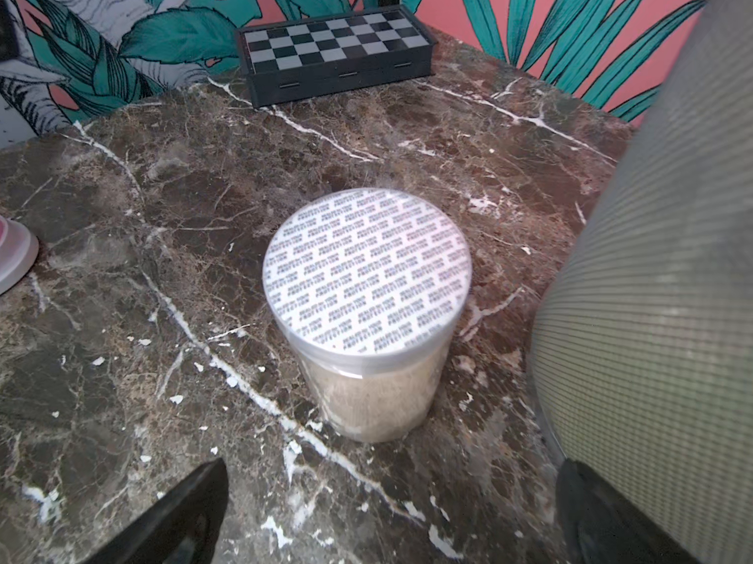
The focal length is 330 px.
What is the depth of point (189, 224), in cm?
30.9
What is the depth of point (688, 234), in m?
0.116
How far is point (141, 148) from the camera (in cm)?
36.7
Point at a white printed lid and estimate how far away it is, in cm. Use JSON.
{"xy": [369, 269], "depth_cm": 13.1}
